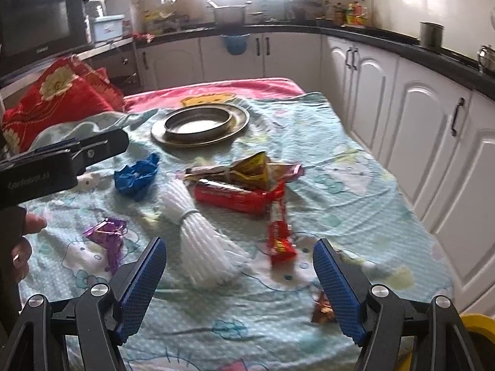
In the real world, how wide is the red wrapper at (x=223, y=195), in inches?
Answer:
1.1 in
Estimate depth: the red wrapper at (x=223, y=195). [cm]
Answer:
28.7 cm
